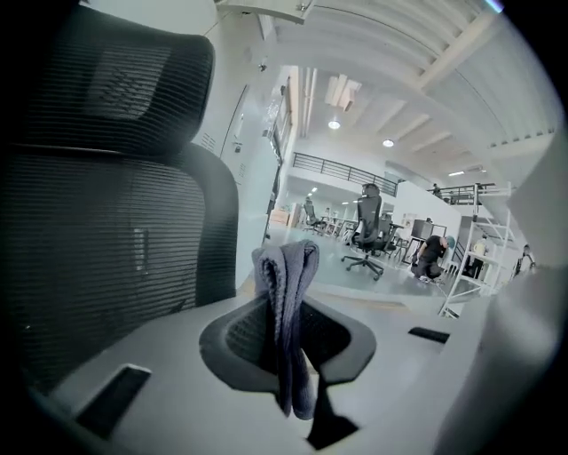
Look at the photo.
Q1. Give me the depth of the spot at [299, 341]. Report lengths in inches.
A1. 3.4 in.

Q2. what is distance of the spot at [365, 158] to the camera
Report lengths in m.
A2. 5.886 m.

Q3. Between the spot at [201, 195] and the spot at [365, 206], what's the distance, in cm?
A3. 205.1 cm.

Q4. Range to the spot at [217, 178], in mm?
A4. 176 mm.

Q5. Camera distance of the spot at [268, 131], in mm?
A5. 874 mm.

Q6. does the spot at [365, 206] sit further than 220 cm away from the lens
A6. No.

